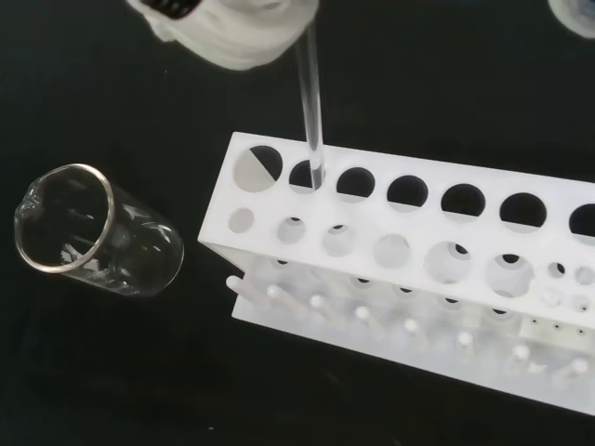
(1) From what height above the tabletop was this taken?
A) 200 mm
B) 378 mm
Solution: B) 378 mm
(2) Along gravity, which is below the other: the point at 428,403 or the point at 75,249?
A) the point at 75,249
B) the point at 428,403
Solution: B) the point at 428,403
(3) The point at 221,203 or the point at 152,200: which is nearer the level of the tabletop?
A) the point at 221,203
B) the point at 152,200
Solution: B) the point at 152,200
